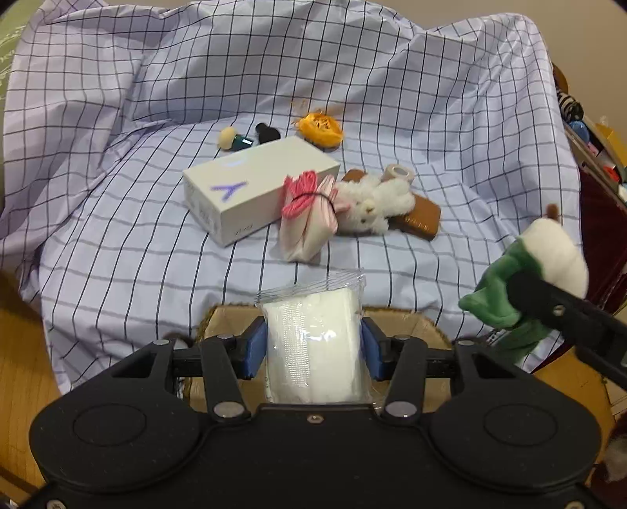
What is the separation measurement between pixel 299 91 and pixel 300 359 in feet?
1.674

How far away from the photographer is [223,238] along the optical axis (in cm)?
29.7

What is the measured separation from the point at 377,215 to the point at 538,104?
0.379 meters

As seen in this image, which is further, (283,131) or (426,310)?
(283,131)

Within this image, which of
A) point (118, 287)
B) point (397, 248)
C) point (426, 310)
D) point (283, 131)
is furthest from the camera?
point (283, 131)

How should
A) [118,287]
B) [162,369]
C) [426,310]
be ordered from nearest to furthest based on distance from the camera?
[162,369] → [118,287] → [426,310]

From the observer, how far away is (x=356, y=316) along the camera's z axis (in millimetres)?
138

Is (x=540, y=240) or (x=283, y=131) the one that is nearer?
(x=540, y=240)

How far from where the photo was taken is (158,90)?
1.312ft

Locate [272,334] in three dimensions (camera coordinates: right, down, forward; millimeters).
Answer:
(-21, 38, 136)

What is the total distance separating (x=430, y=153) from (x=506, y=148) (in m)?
0.159

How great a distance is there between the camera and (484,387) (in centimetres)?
6.1

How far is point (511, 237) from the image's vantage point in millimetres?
359

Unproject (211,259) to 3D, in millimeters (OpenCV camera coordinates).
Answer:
(-109, 3, 291)

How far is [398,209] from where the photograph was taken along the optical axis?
347 mm

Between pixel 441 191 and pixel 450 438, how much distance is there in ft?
1.562

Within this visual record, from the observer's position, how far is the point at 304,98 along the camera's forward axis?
0.500 metres

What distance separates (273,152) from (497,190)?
370mm

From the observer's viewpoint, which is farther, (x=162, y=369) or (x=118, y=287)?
(x=118, y=287)

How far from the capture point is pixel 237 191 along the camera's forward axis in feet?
0.963

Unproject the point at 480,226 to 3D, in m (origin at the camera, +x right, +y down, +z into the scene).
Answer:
(0.256, -0.046, 0.406)

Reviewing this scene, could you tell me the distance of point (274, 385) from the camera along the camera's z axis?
12.8 centimetres

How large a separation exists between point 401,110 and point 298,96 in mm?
199
